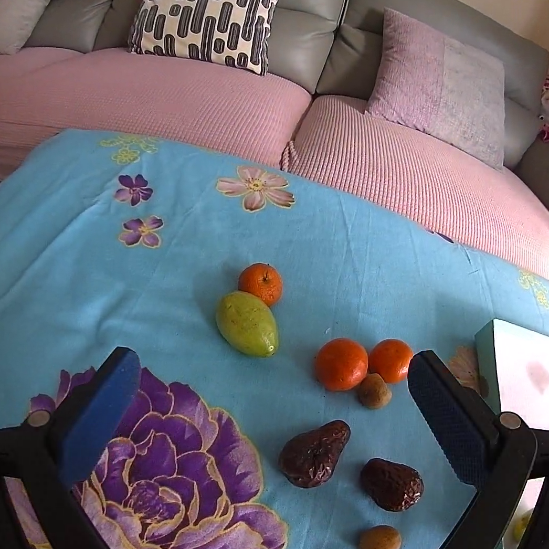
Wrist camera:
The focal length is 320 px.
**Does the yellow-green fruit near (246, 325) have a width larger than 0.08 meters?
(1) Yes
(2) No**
(2)

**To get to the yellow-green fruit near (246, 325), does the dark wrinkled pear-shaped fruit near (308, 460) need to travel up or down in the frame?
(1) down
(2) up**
(2)

